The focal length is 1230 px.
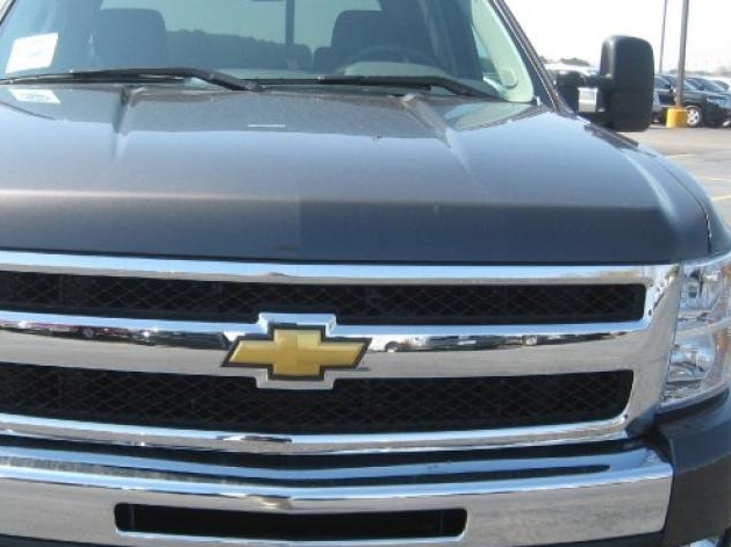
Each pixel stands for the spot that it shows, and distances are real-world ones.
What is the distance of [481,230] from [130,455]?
0.78 m

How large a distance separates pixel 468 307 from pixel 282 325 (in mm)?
364

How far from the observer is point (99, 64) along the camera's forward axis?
363 cm

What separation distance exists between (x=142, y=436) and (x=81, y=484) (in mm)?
150

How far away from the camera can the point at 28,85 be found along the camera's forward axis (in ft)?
11.3

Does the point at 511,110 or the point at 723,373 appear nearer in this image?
the point at 723,373

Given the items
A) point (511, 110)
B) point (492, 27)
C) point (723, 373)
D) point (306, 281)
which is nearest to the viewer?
point (306, 281)

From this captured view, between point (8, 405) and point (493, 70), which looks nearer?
point (8, 405)

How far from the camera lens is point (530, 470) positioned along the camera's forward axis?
7.63ft

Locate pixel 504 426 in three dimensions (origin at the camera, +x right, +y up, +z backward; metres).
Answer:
(0.27, -0.30, -2.39)

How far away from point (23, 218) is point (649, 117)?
268cm

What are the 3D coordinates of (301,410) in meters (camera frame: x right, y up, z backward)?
(-0.12, -0.26, -2.28)

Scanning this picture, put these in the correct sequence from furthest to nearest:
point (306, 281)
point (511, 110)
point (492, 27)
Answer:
point (492, 27), point (511, 110), point (306, 281)

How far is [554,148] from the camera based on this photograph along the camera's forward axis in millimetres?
2825

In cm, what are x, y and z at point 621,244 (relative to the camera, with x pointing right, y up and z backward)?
(49, 5, -240)

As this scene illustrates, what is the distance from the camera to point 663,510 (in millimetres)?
2407

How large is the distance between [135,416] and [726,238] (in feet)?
4.34

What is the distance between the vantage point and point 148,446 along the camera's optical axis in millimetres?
2260

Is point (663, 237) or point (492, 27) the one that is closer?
point (663, 237)

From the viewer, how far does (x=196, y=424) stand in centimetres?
227

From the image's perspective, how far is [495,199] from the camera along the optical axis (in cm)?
239

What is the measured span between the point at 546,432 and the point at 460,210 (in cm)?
46

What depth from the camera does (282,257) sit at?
7.23ft
